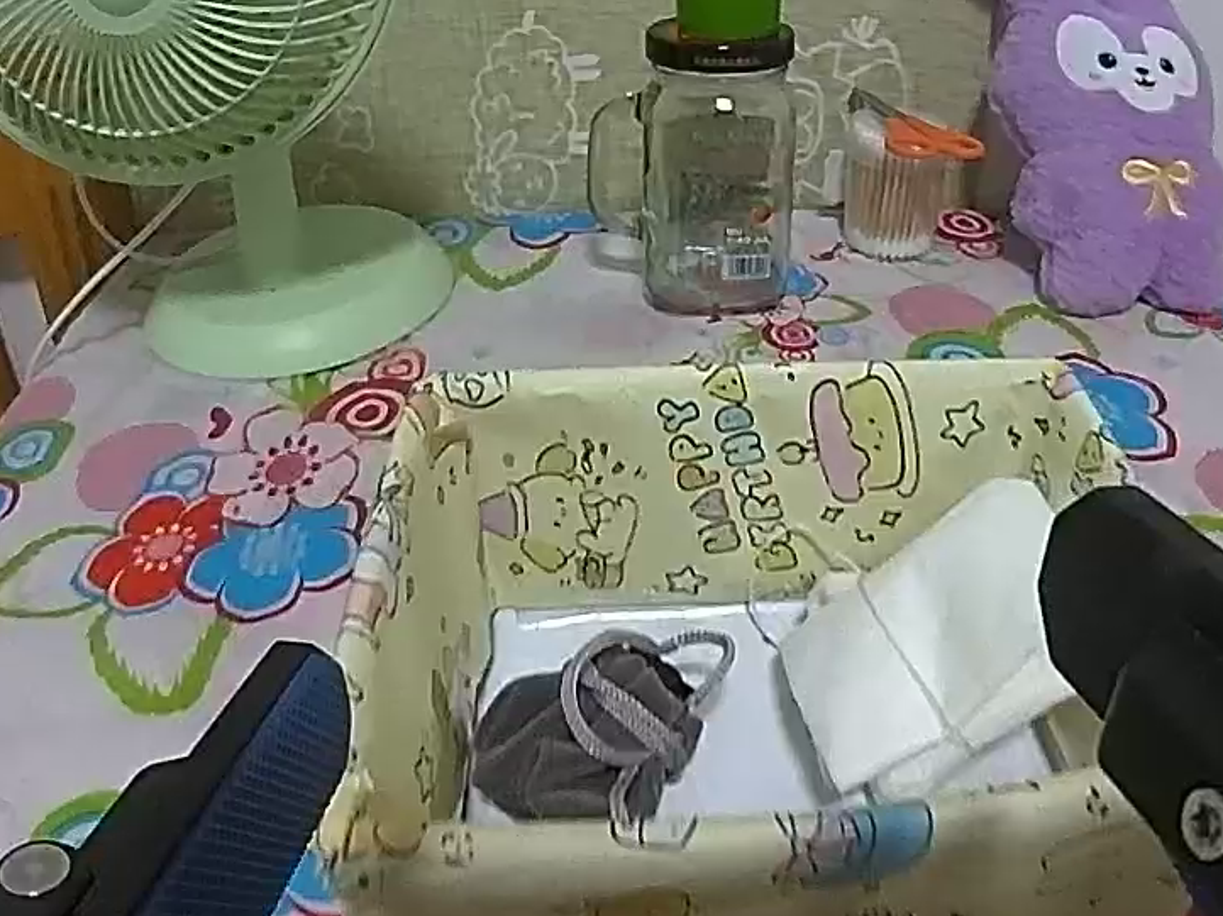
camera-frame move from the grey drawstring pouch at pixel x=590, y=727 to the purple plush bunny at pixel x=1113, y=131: 9.4 in right, 8.6 in up and 10.5 in forward
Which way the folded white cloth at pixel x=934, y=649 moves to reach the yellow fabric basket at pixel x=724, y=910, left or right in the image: left.
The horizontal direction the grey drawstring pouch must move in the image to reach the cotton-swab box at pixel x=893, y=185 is right.
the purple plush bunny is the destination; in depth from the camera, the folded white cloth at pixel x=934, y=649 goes farther
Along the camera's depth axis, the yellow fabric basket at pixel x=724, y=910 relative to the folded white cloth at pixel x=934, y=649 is closer.
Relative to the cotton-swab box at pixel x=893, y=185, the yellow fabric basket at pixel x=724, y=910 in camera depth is closer.
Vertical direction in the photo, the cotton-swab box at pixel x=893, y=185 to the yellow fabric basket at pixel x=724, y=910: down.
